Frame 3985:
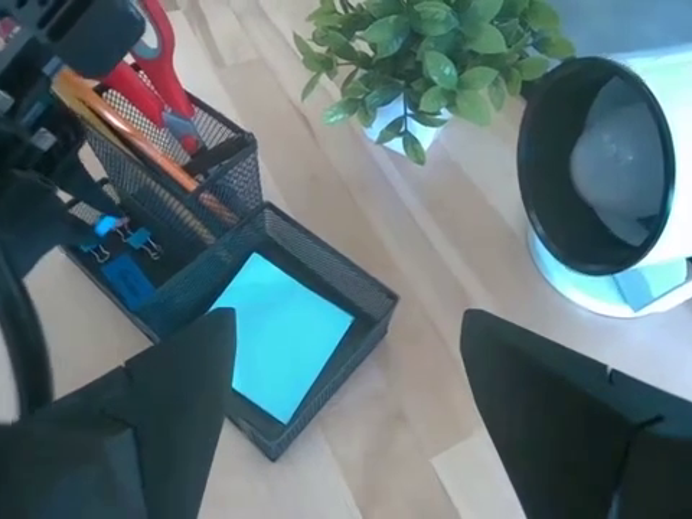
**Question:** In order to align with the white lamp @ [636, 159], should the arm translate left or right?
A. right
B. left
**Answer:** A.

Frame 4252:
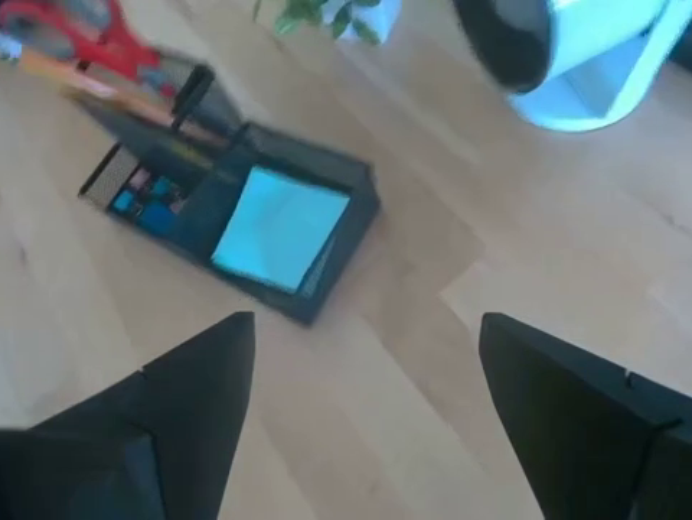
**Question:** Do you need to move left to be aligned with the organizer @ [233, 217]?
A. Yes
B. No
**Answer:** A.

